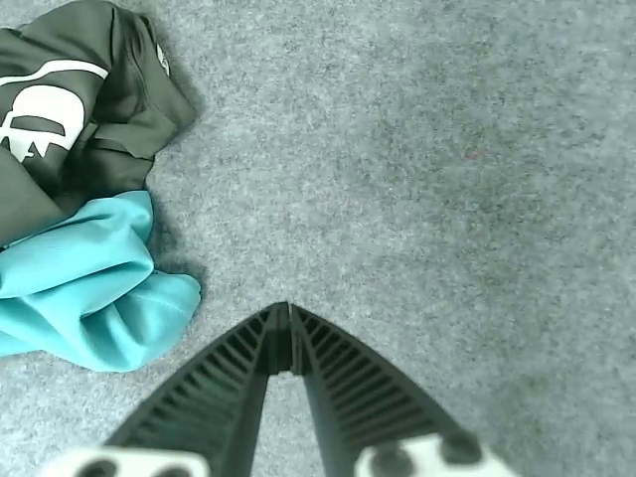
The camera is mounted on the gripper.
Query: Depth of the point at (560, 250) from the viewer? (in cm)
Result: Approx. 26.1 cm.
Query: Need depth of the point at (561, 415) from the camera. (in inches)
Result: Approx. 10.2 in.
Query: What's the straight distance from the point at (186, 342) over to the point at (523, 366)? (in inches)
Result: Approx. 8.0 in.
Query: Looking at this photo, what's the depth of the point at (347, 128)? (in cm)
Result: Approx. 27.3 cm.
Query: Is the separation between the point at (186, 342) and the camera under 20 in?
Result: Yes.
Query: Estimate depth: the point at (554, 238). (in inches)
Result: Approx. 10.3 in.
